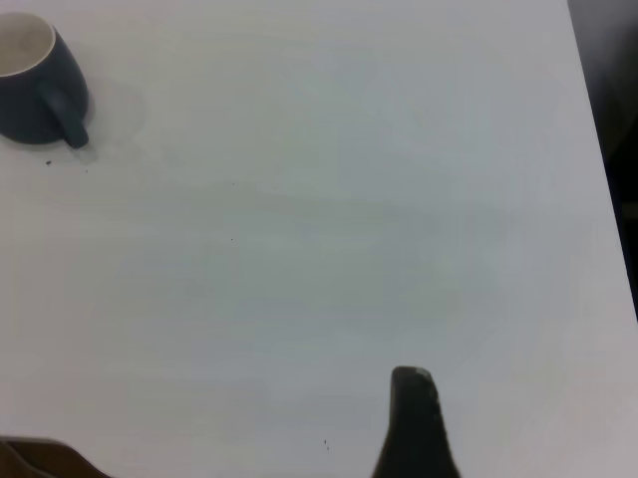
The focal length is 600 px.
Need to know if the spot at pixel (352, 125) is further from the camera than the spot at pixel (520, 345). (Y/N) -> Y
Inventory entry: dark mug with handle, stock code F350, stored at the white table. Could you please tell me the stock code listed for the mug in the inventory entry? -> The stock code listed for the mug is F350.
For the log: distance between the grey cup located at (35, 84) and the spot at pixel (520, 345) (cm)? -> 44.3 centimetres
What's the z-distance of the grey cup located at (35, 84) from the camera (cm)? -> 49.7 centimetres
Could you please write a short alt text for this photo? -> A dark mug sits near the corner of a mostly empty white tabletop, with dark gripper parts at the bottom edge.
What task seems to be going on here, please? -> Possibly reaching for a mug
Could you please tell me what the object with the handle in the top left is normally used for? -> It is normally used for holding drinks such as coffee or tea.
